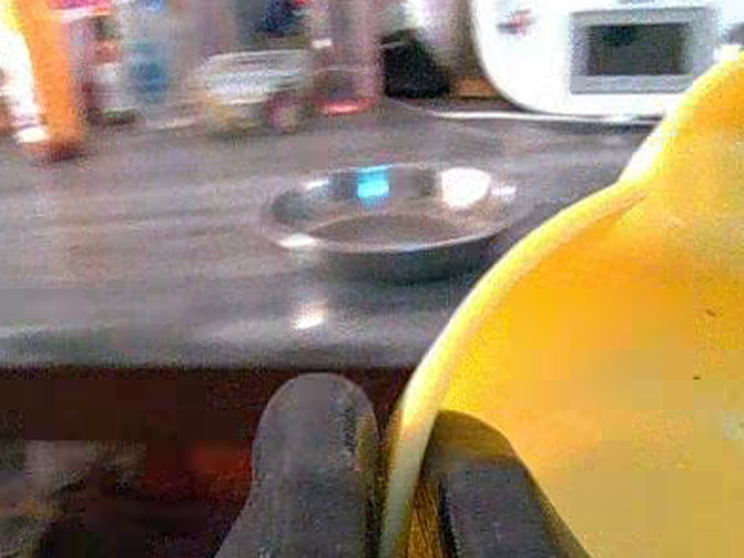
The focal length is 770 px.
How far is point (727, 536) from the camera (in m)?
0.140
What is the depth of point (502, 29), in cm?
70.5
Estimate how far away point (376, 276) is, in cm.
42.0
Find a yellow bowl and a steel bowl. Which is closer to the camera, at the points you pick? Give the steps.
Yellow bowl: pixel (701, 352), depth ≈ 14.0 cm
Steel bowl: pixel (393, 223), depth ≈ 48.0 cm
Compare the depths: 14.0 < 48.0
Closer to the camera: yellow bowl
